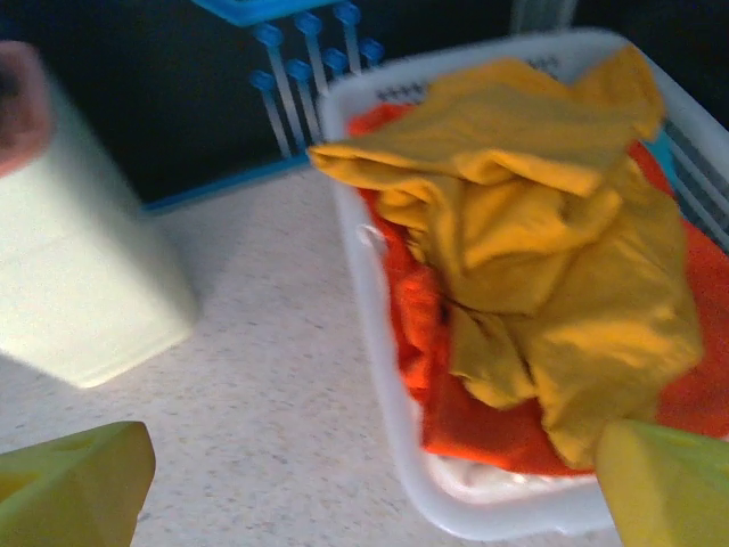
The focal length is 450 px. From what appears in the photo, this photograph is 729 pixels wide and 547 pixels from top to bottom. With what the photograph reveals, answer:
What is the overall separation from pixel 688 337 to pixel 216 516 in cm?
30.3

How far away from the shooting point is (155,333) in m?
0.35

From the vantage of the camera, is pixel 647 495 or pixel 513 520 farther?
pixel 513 520

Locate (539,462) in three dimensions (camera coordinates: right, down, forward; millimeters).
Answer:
(81, 86, 206)

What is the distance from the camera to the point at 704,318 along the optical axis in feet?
0.78

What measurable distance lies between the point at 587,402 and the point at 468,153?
0.464ft

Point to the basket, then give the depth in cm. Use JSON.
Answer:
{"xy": [501, 519], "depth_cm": 19.2}

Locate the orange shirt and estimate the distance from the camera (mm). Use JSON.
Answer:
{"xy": [416, 320], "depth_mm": 227}

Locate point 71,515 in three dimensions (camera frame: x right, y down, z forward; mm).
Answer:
(-47, 38, 70)

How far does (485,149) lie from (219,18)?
27.0 centimetres

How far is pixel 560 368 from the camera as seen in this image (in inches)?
8.48

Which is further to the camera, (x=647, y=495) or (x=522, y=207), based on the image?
(x=522, y=207)

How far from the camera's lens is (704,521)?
0.07 m

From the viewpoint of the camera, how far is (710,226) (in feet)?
0.97

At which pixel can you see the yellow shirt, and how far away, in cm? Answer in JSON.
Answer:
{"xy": [535, 228], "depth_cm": 23.0}

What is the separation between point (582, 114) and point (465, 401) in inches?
8.19

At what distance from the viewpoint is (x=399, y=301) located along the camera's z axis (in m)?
0.25

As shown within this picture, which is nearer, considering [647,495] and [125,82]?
[647,495]

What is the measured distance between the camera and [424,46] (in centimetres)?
44.1

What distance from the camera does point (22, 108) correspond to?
0.750ft
